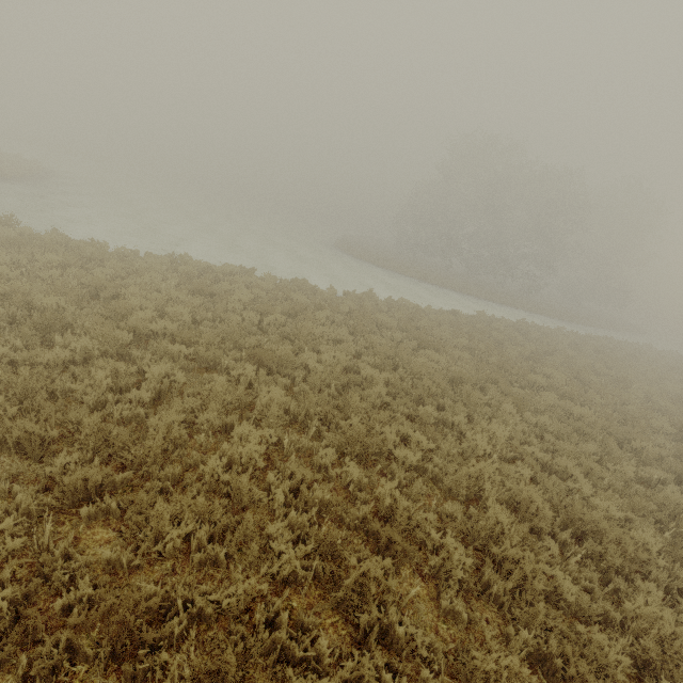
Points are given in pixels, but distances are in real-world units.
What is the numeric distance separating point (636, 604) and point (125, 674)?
5.62 meters

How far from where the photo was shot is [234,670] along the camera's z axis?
2.68 meters

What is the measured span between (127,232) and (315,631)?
21366 mm

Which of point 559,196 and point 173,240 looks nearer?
point 173,240

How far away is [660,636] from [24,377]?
916cm

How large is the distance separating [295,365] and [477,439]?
14.3 feet

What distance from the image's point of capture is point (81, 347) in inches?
256

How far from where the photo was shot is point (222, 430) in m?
5.85

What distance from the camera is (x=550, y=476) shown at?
7.10 meters

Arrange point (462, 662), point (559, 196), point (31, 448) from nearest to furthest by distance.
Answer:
point (462, 662) → point (31, 448) → point (559, 196)

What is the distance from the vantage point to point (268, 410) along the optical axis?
21.6 ft

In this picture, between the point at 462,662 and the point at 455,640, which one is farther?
the point at 455,640

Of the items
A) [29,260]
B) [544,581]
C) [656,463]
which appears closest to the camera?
[544,581]

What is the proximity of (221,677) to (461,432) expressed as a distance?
20.8 ft

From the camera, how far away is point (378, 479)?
5926mm

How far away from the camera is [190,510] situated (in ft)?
13.1

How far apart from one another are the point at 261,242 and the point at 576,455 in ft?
86.5

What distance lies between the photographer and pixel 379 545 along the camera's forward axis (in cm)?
450

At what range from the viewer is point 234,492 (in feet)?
14.9

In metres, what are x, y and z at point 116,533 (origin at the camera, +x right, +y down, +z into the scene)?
(-2.58, 2.20, 3.92)

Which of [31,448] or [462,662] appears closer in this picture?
[462,662]

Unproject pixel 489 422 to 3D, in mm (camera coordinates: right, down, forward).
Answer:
(3628, 1978, 8383)

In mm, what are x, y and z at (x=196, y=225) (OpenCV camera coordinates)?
(-11625, -9308, 27453)
